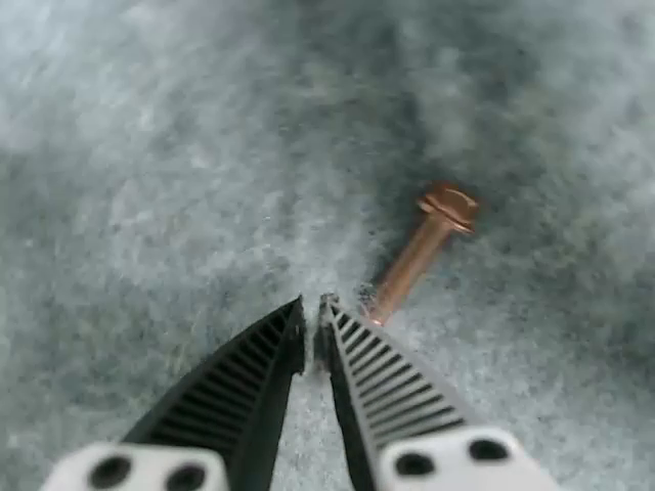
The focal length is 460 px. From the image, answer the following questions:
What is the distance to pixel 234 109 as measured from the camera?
143mm

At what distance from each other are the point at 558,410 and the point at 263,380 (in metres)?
0.109

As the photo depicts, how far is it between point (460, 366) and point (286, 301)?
62 millimetres

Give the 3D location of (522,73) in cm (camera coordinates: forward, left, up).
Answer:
(13.2, -5.6, 4.9)

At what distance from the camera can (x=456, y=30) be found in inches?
5.15

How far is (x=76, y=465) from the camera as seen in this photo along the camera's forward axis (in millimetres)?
69

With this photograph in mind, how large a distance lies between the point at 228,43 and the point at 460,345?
4.71 inches

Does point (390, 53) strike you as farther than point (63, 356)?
No

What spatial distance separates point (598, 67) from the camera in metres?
0.129

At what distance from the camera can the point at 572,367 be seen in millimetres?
150

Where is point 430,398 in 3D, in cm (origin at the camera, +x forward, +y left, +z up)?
(9.0, -2.0, -3.0)

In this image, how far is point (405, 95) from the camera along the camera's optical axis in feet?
0.447

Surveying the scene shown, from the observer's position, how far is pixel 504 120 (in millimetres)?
135

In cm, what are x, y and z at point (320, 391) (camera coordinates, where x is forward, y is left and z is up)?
(16.2, 0.2, -5.1)

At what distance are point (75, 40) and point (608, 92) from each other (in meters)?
0.160

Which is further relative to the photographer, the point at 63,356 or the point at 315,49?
the point at 63,356

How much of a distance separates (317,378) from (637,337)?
0.339 ft

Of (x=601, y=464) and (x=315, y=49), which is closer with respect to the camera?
(x=315, y=49)

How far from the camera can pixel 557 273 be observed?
14.3 centimetres

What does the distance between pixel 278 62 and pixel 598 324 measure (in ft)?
0.419

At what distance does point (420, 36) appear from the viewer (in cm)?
13.2
